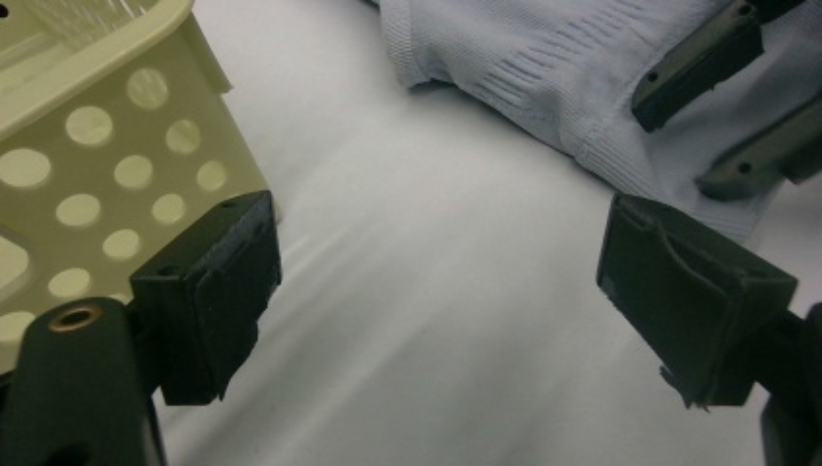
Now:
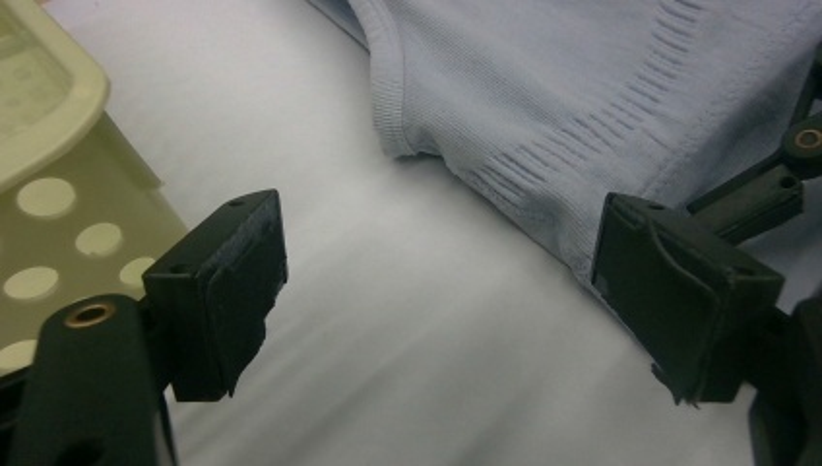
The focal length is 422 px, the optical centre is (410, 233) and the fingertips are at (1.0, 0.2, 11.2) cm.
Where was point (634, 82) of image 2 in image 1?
out of view
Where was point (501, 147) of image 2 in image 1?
[501, 55]
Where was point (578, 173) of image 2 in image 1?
[573, 68]
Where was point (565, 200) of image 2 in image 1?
[560, 93]
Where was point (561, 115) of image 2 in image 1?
[555, 20]
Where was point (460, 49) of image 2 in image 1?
out of view
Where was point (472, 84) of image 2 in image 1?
[471, 5]
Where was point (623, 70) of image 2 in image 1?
out of view
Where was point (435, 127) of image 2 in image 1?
[441, 44]
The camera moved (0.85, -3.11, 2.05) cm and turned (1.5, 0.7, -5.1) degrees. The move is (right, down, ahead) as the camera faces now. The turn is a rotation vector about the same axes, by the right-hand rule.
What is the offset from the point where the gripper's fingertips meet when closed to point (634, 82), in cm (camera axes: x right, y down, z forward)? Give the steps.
Match in image 1: out of view, so can't triangulate
Depth: about 14.7 cm
Right of the camera = (x - centre x) * depth / focal length = (634 - 410) * 14.7 / 422 = 7.8 cm
Down from the camera = (y - centre y) * depth / focal length = (82 - 233) * 14.7 / 422 = -5.3 cm
Offset = (right, down, depth) - fingertips = (7.8, -5.3, 14.7) - (1.0, 0.2, 11.2) = (6.8, -5.5, 3.5) cm
Between the fingers? no
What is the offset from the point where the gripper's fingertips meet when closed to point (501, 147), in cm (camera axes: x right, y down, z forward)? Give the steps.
Match in image 1: (501, 55)
Lens distortion: small
With the camera's turn undone = (501, 55) rotated by (-1.5, -0.7, 5.1) degrees = (509, 77)
Parallax in y = 77 - 147 = -70 px
Pixels from centre = 77 - 233 = -156 px
Depth = (focal length * move down - pixels from centre * move ahead) / parallax = (422 * (-3.11) - (-156) * 2.05) / (-70) = (-1312.42 - (-319.8)) / (-70) = -992.62 / (-70) = 14.2 cm
Right of the camera = (x - centre x) * depth / focal length = (501 - 410) * 14.2 / 422 = 3.1 cm
Down from the camera = (y - centre y) * depth / focal length = (147 - 233) * 14.2 / 422 = -2.9 cm
Offset = (right, down, depth) - fingertips = (3.1, -2.9, 14.2) - (1.0, 0.2, 11.2) = (2.1, -3.1, 3.0) cm
Between the fingers? no
